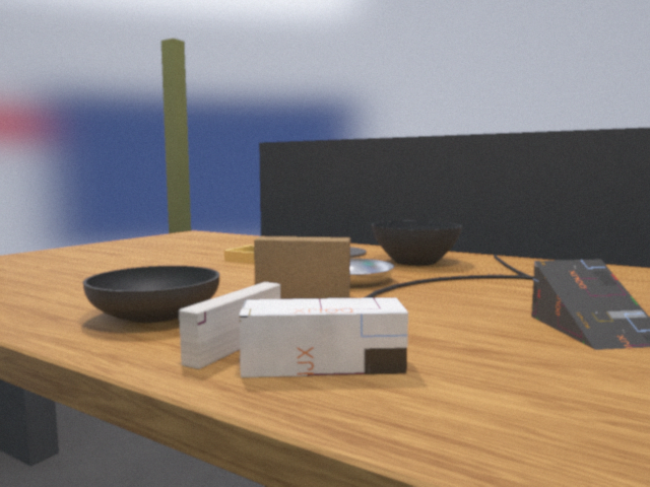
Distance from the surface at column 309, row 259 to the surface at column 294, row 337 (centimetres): 19.3 centimeters
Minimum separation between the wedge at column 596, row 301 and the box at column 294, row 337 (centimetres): 14.0 centimeters
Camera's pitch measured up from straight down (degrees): 82°
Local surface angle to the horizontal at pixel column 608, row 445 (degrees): 0°
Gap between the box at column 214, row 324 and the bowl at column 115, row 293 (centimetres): 4.9 centimeters
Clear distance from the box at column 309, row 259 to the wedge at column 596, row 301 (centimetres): 16.4 centimeters
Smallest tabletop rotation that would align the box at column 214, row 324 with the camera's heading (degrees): 28°
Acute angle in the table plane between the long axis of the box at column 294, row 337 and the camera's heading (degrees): 87°
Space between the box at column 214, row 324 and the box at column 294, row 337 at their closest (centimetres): 1.2 centimeters
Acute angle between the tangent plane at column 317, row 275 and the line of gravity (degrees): 0°
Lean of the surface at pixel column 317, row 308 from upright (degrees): 89°
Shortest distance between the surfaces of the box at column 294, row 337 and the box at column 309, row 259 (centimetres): 15.0 centimeters
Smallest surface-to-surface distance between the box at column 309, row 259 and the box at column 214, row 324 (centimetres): 9.4 centimeters
